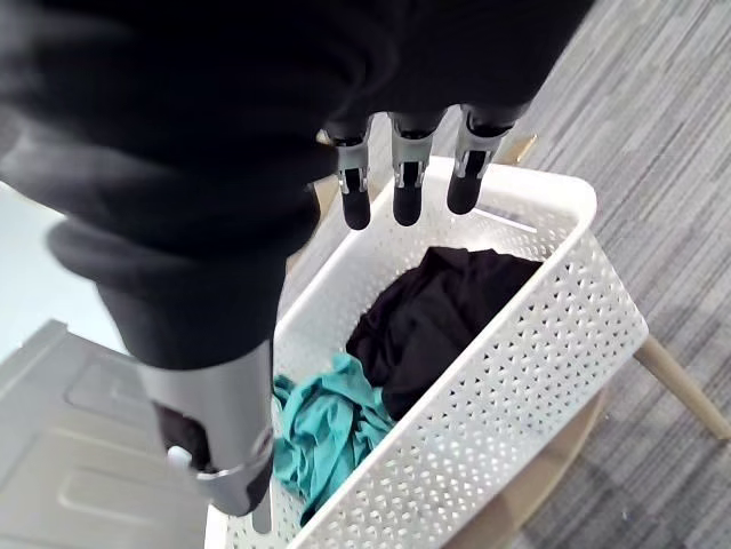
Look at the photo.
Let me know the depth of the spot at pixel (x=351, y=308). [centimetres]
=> 46.3 centimetres
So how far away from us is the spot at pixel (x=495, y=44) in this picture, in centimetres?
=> 6.5 centimetres
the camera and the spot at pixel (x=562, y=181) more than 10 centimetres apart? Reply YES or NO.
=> YES
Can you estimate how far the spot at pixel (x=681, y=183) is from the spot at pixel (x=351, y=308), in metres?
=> 0.641 metres
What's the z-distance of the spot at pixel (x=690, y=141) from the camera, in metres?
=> 0.652 metres
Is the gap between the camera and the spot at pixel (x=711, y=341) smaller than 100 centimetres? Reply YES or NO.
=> YES
